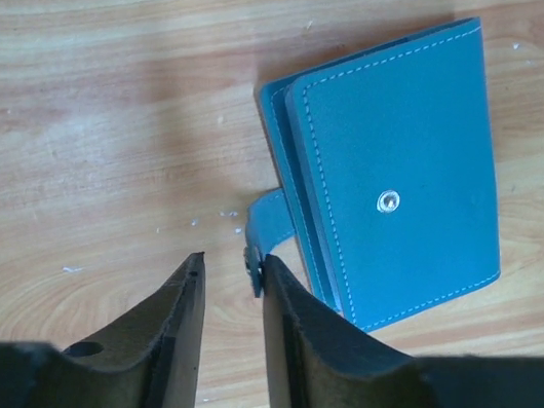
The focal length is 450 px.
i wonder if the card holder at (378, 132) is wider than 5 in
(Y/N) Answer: N.
